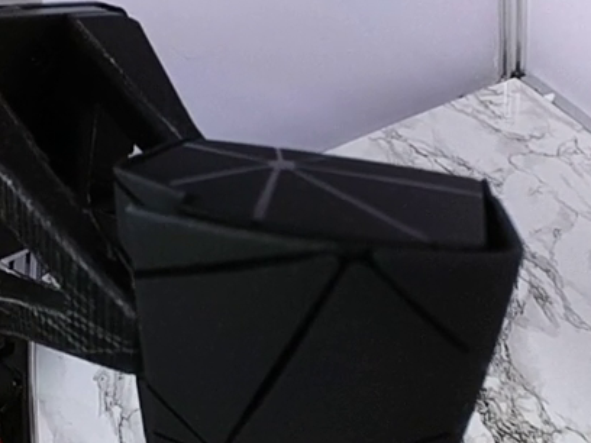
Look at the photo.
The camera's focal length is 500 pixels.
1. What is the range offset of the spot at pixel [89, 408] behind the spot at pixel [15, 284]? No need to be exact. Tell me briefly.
13 inches farther.
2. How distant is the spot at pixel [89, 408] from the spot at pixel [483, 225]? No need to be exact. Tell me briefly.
Roughly 18 inches.
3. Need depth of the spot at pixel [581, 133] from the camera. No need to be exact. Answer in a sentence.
I'd say 21 inches.
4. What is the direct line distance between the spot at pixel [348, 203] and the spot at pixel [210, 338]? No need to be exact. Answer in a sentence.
I'd say 1 inch.
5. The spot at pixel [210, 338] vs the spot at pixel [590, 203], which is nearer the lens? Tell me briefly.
Going with the spot at pixel [210, 338].
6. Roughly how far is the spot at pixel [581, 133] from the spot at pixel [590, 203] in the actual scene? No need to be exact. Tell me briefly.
~5 inches
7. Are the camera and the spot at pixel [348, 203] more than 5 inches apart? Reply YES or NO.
NO
